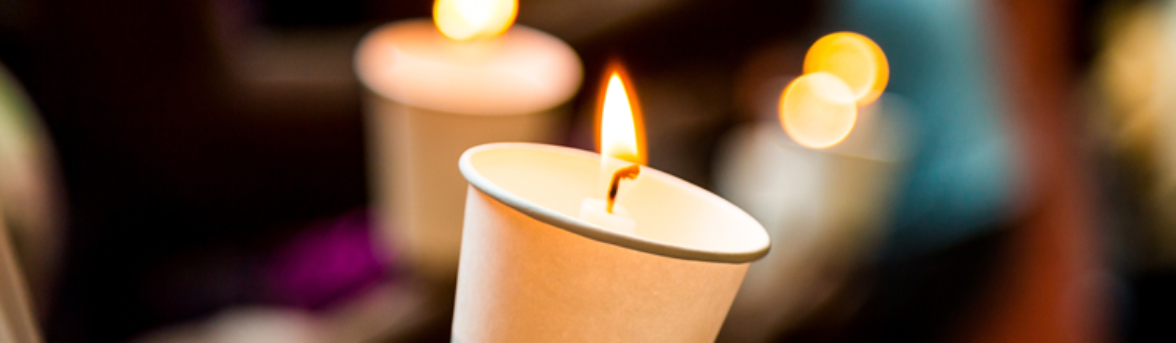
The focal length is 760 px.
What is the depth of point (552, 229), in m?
0.177
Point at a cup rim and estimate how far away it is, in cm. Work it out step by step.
Position in the image: (593, 227)
Edge pixels: (458, 165), (762, 256)
Span in pixels = √((762 − 458)² + (256 − 165)²) = 317 px
True span ≈ 7.2 cm
Depth = focal length × true span ÷ span in pixels = 760 × 7.2 ÷ 317 = 17.3 cm
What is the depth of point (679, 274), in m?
0.178
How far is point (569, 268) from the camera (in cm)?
17.8
